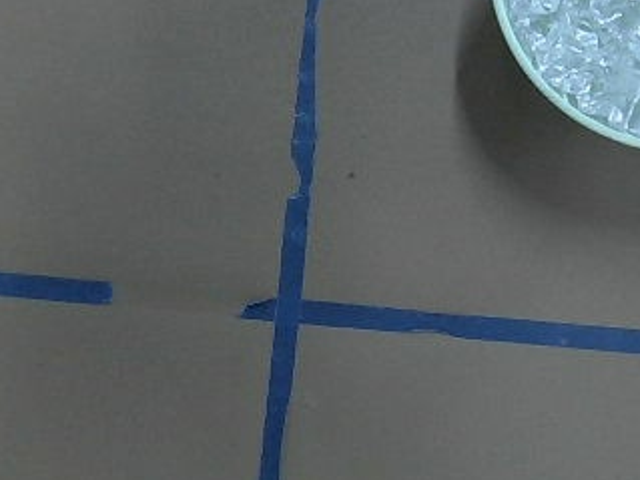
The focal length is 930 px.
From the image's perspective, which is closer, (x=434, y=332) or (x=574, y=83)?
(x=574, y=83)

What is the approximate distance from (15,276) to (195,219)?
3.02 inches

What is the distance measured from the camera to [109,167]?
39.1 cm

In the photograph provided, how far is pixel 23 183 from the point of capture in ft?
1.30

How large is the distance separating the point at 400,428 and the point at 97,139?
170 millimetres

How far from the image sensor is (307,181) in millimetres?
381

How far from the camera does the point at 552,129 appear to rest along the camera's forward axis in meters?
0.37

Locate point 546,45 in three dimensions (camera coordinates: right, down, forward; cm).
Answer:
(8.2, -7.1, 32.9)

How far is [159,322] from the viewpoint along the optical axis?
1.272ft

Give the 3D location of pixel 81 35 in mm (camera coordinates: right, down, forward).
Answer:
(-96, -83, 394)

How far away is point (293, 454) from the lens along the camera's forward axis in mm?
380

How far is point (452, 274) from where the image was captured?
373 mm

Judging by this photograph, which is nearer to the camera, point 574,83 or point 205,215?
point 574,83

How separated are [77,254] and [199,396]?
0.251 feet

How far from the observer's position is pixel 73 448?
0.39m

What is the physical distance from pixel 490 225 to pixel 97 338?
0.17 meters

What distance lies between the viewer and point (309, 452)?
0.38 m

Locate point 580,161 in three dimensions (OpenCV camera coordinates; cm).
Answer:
(10.6, -3.2, 36.8)

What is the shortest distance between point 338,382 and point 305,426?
0.073 ft

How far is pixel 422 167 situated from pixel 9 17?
179mm
